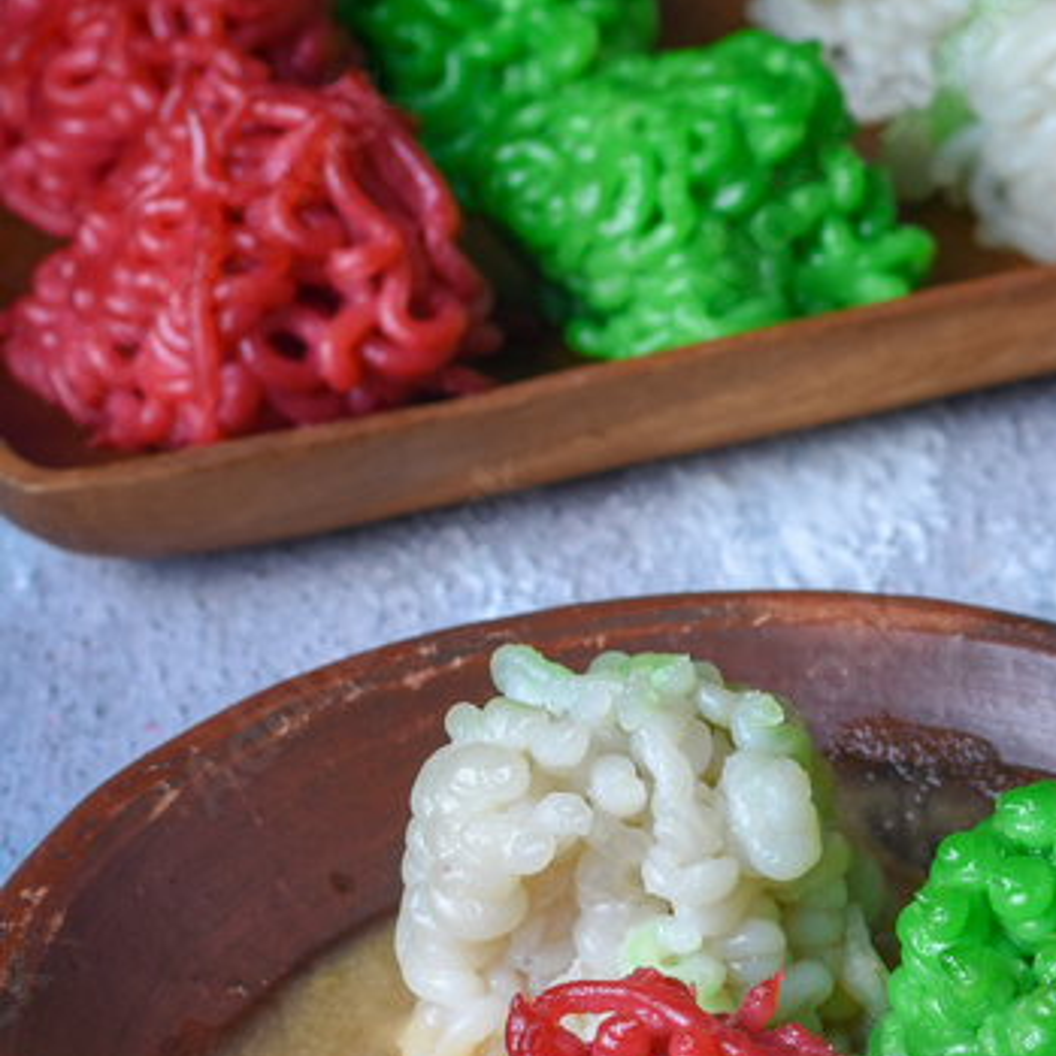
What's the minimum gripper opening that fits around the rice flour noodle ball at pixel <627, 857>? 5.4 centimeters.
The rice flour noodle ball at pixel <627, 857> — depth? 53.8 centimeters.
